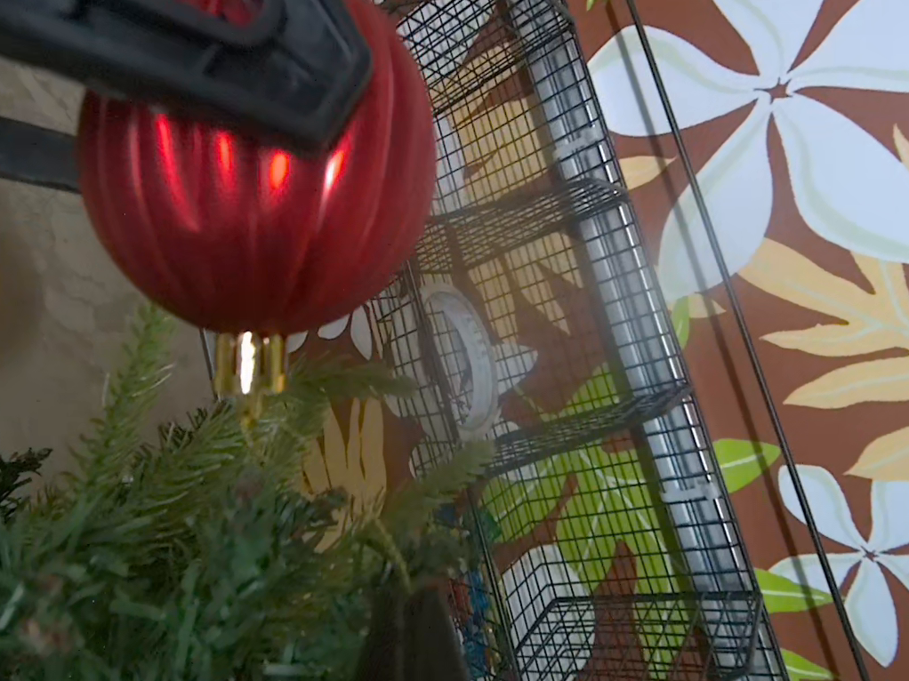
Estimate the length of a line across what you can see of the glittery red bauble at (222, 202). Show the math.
Real span ≈ 5.1 cm
Opposite edges: (110, 253), (429, 109)
Span in pixels = √((429 - 110)² + (253 - 109)²) = 350 px
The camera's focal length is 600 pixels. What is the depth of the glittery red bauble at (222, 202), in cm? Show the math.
Depth = focal length × real span / span in pixels = 600 × 5.1 / 350 = 8.7 cm
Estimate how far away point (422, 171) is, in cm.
9.5
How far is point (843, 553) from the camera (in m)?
0.34
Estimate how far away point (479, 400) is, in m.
0.38
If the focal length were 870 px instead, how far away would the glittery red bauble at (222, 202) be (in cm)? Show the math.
Depth = focal length × real span / span in pixels = 870 × 5.1 / 350 = 12.7 cm
